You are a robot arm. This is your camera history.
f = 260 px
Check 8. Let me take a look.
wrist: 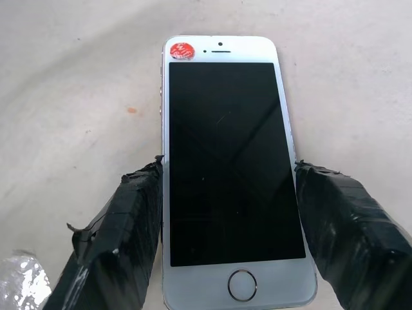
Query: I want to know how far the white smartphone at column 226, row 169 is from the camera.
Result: Around 10.3 centimetres
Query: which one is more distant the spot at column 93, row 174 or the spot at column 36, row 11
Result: The spot at column 36, row 11
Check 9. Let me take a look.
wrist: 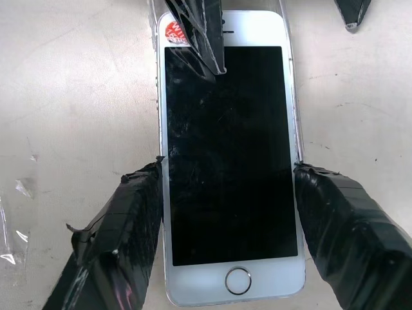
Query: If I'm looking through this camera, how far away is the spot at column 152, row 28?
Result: Around 10.8 centimetres
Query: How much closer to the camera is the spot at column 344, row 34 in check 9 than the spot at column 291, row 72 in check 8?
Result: 2.0 centimetres
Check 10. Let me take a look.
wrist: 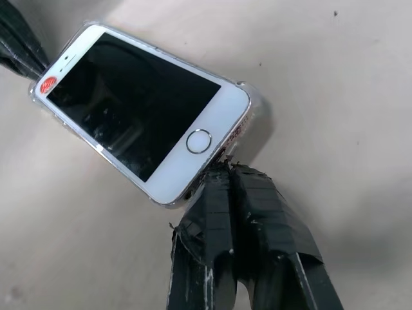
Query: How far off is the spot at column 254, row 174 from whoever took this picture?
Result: Around 8.5 centimetres
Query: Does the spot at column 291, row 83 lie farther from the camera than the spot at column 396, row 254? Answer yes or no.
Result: Yes
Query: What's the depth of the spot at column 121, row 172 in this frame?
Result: Around 10.8 centimetres
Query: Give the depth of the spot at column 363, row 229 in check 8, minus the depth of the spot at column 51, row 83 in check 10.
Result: -7.4 centimetres
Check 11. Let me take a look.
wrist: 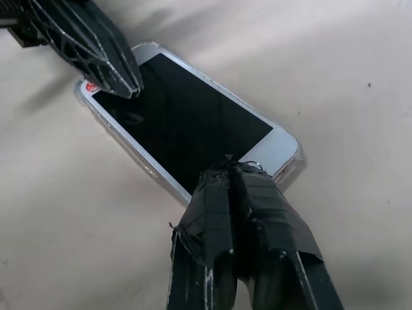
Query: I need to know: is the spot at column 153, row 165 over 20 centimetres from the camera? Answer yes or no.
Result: No
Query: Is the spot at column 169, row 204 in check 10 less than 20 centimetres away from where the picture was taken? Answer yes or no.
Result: Yes
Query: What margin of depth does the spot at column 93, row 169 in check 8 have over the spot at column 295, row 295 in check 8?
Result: Around 2.1 centimetres
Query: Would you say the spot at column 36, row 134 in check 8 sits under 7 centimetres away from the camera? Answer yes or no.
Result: No
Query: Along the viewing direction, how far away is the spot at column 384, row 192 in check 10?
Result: Around 9.0 centimetres
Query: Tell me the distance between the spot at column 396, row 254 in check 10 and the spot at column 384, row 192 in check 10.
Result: Around 2.0 centimetres
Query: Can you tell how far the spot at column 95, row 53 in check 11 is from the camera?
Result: Around 11.1 centimetres
